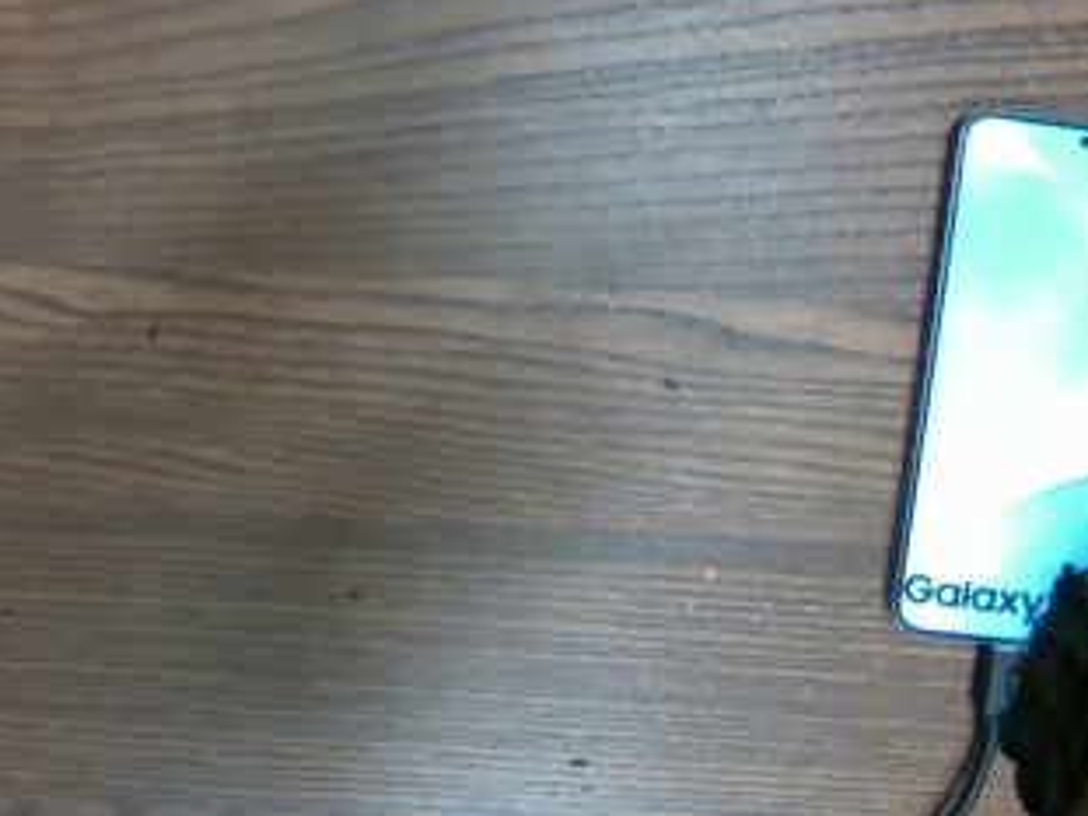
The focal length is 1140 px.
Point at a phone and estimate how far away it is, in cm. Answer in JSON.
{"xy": [1075, 197], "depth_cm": 33.8}
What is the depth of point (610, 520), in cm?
34.7
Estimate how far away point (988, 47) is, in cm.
34.5
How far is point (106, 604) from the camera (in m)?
0.344
